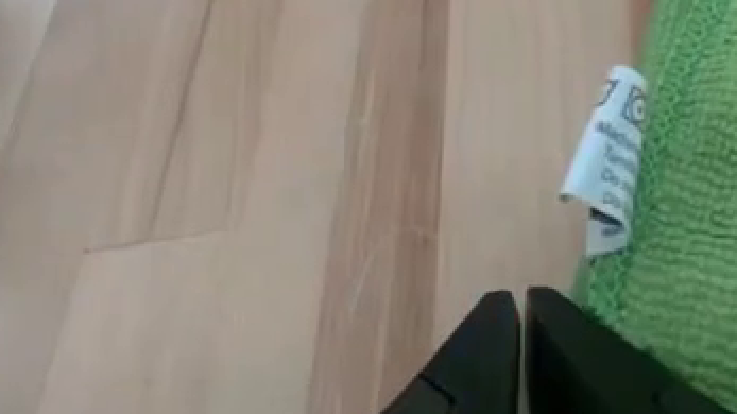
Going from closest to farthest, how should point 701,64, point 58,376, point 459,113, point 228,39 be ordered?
point 701,64
point 459,113
point 58,376
point 228,39

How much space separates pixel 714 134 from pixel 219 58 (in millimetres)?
122

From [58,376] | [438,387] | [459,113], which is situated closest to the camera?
[438,387]

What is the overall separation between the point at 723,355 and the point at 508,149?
52mm

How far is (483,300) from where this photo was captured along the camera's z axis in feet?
0.325

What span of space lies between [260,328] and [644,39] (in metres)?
0.091

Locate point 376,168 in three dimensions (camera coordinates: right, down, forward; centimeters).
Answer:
(0.2, -0.8, 13.9)

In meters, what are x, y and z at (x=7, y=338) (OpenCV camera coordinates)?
(-0.085, 0.031, 0.173)

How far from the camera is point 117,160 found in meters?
0.182

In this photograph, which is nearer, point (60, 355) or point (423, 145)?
point (423, 145)

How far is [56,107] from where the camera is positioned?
20.6cm

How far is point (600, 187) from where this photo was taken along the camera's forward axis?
0.108 m

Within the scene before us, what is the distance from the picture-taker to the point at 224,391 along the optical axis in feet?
0.442

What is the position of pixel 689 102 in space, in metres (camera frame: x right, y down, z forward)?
(0.053, -0.017, 0.109)

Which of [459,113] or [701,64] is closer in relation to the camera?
[701,64]

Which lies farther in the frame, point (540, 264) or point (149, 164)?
point (149, 164)

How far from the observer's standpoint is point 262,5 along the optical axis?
181 millimetres

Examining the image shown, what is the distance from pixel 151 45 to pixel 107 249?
0.199 feet

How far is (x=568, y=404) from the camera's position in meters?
0.076

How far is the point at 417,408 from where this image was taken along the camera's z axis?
2.64 inches

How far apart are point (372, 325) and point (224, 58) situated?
8.8 cm

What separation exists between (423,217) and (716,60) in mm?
58

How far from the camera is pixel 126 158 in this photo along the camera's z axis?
0.180 meters
